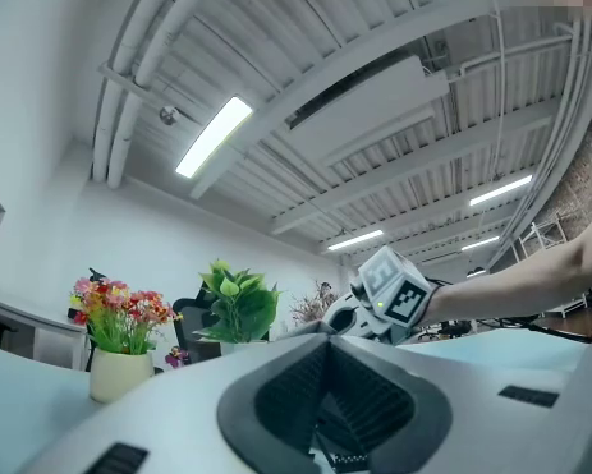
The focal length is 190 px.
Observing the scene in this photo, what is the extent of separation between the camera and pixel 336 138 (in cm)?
225.1

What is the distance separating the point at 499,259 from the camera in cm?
439.4

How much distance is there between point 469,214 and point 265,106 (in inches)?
228.70

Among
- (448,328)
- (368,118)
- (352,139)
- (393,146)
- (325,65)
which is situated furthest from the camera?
(448,328)

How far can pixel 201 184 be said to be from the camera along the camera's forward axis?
10.152 feet

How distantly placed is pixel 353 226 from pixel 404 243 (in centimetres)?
183.5

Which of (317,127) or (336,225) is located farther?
(336,225)

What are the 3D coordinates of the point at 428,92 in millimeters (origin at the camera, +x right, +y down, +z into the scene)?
(1423, -1652, 1546)

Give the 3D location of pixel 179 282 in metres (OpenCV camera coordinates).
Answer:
(-1.905, 0.734, 2.941)

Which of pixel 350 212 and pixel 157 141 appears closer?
pixel 157 141

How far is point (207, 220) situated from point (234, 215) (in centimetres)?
60.9

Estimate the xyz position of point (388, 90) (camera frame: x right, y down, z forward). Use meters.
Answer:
(0.925, -1.589, 1.615)

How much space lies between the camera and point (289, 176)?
3515mm

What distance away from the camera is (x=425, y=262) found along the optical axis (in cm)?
540.9

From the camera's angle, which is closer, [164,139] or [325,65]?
[325,65]

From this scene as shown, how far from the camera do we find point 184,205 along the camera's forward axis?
3.290 metres

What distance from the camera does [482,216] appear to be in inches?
157.00

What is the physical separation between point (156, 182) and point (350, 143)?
125.14 inches

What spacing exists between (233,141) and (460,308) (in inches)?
106.96

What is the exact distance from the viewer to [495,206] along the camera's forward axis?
3.858 metres

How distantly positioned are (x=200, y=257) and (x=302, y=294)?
2705 mm

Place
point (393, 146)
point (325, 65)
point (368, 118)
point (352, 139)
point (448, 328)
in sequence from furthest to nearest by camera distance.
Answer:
1. point (448, 328)
2. point (393, 146)
3. point (352, 139)
4. point (368, 118)
5. point (325, 65)

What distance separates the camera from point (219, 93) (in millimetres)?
2066
